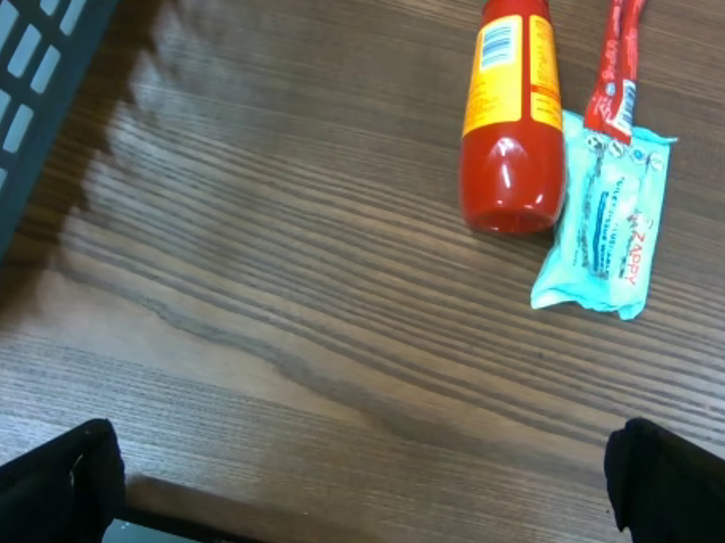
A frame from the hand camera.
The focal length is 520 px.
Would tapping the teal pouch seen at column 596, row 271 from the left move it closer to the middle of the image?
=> No
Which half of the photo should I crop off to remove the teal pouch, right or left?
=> Right
